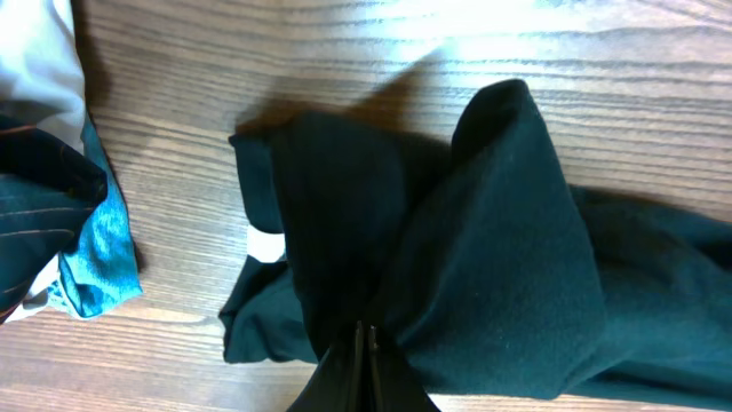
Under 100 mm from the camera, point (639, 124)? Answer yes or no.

no

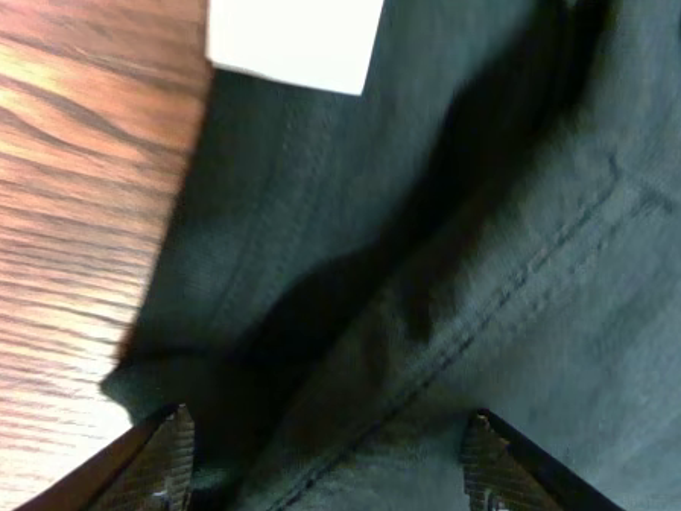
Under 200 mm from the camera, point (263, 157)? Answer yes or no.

yes

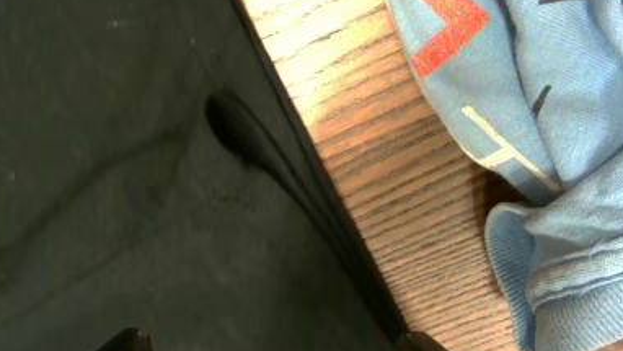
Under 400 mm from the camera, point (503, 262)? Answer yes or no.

yes

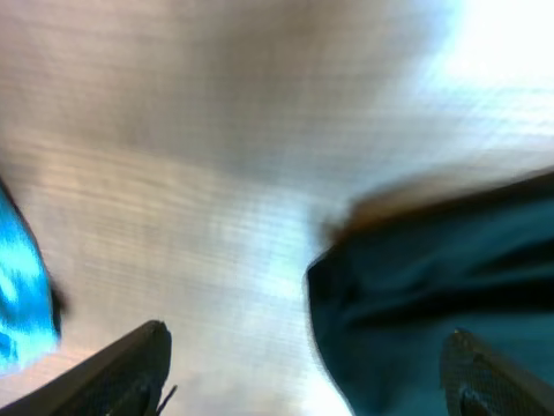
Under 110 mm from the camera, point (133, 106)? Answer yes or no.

no

